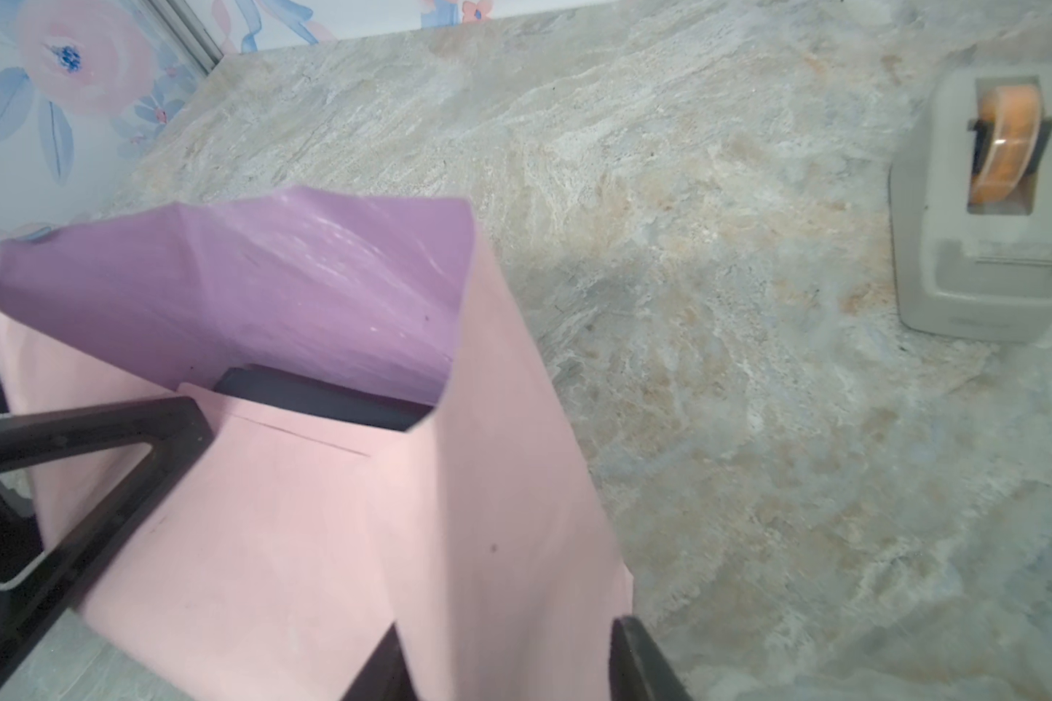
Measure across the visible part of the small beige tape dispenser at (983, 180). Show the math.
Real span ~ 12.2 cm
Endpoints: (974, 338), (991, 68)
Span in the image = sqrt((991 - 974)**2 + (338 - 68)**2) = 271 px
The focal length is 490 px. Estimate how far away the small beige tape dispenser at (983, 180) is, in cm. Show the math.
Distance from the camera = focal length * real span / span in the image = 490 * 12.2 / 271 = 22.1 cm
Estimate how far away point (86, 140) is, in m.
0.596
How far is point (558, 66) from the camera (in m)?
0.424
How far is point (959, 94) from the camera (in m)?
0.231
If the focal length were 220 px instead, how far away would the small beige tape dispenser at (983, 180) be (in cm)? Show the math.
Distance from the camera = focal length * real span / span in the image = 220 * 12.2 / 271 = 9.9 cm
